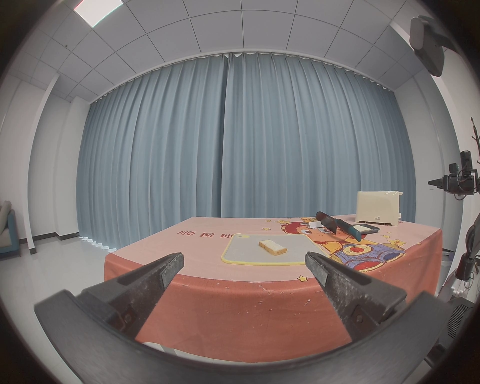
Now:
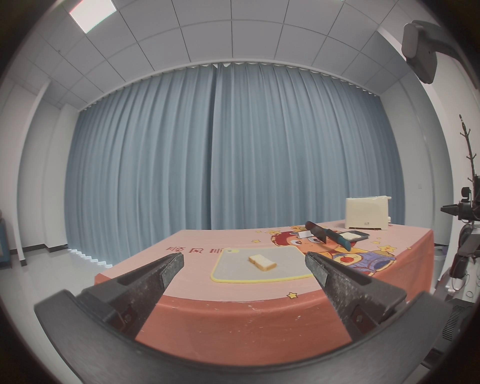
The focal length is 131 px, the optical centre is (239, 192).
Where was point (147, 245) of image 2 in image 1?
[157, 233]
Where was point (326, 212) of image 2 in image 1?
[336, 206]
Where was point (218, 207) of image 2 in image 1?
[228, 197]
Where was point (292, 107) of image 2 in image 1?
[304, 99]
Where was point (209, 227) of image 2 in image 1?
[219, 216]
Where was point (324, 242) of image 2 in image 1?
[334, 233]
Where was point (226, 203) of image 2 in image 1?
[236, 193]
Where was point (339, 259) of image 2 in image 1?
[349, 248]
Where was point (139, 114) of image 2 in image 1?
[150, 105]
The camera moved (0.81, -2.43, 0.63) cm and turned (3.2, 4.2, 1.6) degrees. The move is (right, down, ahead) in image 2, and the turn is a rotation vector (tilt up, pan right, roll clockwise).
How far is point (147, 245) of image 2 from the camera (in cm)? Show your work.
Match in image 1: (157, 233)
Lens distortion: too large to triangulate
Depth ≈ 122.3 cm
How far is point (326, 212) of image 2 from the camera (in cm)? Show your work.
Match in image 1: (336, 206)
Lens distortion: too large to triangulate
Depth ≈ 130.7 cm
